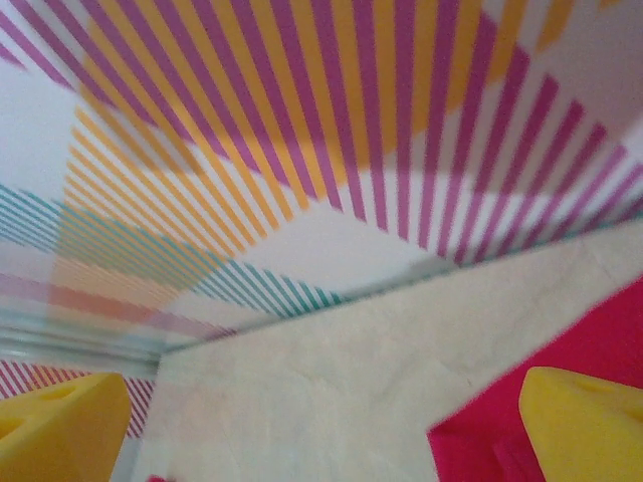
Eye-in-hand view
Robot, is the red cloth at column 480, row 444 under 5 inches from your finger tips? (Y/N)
Y

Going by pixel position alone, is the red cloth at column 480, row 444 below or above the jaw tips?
below

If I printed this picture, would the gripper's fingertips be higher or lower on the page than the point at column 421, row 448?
higher

